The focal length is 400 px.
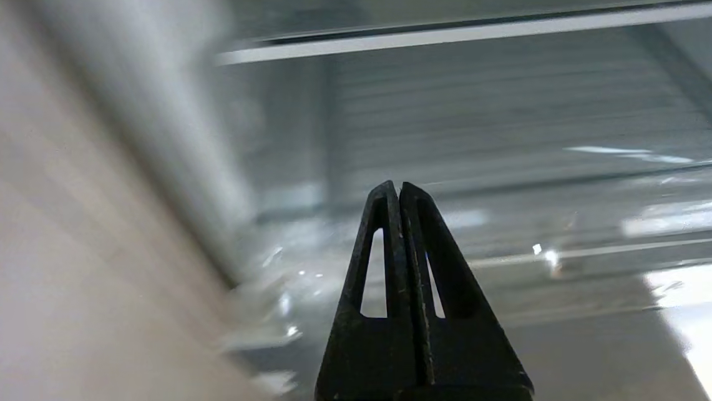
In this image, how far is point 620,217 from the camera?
0.339m

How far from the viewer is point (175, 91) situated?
0.195 meters

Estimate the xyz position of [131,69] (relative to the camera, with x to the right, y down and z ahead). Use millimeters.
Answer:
(-100, -58, 180)

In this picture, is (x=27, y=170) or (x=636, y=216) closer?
(x=27, y=170)

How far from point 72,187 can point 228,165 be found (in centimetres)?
10.9

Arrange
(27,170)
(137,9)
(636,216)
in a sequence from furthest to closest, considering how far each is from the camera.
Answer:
(636,216), (27,170), (137,9)

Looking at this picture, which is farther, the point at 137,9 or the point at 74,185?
the point at 74,185

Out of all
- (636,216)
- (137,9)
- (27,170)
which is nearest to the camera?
(137,9)

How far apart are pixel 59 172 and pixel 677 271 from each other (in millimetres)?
484

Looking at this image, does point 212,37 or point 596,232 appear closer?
point 212,37

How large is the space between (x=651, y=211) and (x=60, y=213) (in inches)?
18.21

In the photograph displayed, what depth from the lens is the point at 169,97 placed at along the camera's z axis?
195 millimetres

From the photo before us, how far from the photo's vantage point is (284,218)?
12.47 inches

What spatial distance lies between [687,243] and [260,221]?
0.363m

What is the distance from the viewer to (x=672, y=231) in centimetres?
33.9

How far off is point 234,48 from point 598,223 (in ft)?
1.038

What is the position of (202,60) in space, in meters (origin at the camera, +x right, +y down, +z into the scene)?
(-0.075, -0.068, 0.197)

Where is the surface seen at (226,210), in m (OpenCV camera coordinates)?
(-0.088, 0.007, 0.274)

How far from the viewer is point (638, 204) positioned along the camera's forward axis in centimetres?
33.8

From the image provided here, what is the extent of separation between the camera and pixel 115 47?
0.171 meters

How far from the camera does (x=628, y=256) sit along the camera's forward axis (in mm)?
342

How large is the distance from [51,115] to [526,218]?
33.5cm

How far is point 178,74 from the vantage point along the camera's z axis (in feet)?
0.625
